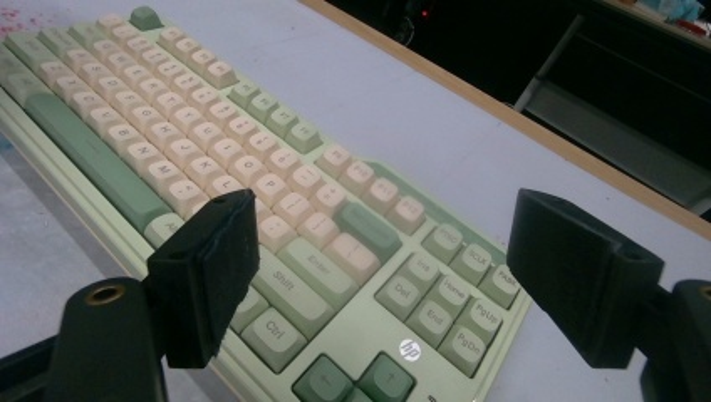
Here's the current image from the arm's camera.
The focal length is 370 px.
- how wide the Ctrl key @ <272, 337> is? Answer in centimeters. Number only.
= 2.2
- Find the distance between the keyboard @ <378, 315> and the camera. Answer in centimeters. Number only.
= 17.5
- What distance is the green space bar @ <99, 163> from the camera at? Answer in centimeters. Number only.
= 18.8
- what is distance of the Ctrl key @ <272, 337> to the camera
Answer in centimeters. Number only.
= 15.1
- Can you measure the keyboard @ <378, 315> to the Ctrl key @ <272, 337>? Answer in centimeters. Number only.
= 5.1
